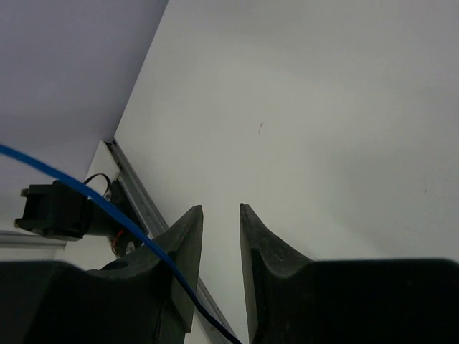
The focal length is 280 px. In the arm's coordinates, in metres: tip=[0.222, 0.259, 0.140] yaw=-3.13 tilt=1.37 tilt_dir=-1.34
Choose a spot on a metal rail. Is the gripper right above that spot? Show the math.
Metal rail: at (147, 211)
Where the gripper would land: (332, 237)
Gap right in the image ≈ -0.309 m
Gap up in the image ≈ 0.085 m
Image right, in the arm's axes = (cos(yaw), sin(yaw)) = (cos(-3.13), sin(-3.13)) = (-1.000, -0.012)
Image up, in the arm's axes = (-sin(yaw), cos(yaw)) = (0.012, -1.000)
Move = gap right × image right + gap up × image up = -0.309 × (-1.000, -0.012) + 0.085 × (0.012, -1.000) = (0.310, -0.081) m
Target = tip + move = (0.222, 0.259) + (0.310, -0.081) = (0.532, 0.178) m
Distance to move = √(0.310² + (-0.081)²) = 0.320 m
Lined up (within 0.02 m)? 0.320 ≥ 0.02, so no
